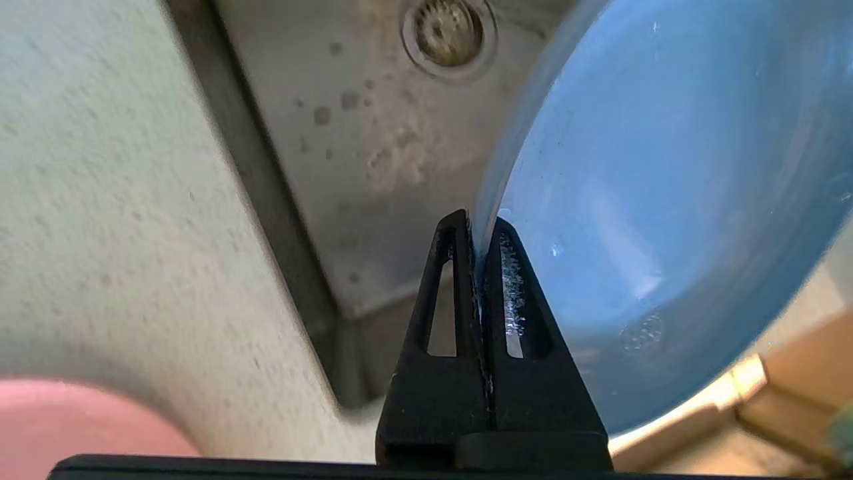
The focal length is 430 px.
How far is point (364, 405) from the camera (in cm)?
29.5
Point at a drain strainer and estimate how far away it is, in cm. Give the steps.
Location: (448, 25)
Endpoints: (403, 40), (496, 40)
Size in pixels = 496 - 403 = 93 px
Actual size ~ 11.7 cm
Distance from the camera = focal length * actual size / size in pixels = 430 * 11.7 / 93 = 54.1 cm
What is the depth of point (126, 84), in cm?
23.9
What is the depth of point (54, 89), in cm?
23.2
